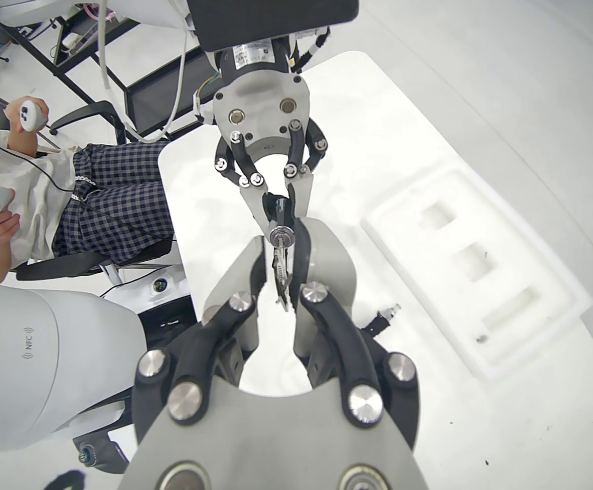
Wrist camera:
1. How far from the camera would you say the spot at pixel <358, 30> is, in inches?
Looks like 58.8 inches.
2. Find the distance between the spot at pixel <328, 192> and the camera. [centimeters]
I'd estimate 49.7 centimeters.
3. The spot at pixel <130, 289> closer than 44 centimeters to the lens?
no
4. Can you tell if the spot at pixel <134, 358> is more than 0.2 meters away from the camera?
yes
